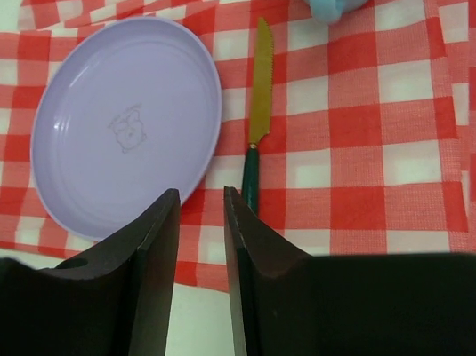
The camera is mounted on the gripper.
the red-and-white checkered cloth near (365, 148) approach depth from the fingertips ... 7.0 cm.
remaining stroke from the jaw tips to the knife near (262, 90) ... 13.2 cm.
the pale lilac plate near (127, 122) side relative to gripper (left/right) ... Left.
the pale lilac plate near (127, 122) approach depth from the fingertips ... 14.6 cm.
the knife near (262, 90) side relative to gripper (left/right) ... Right.
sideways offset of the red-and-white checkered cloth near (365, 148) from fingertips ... Right: 10.7 cm.
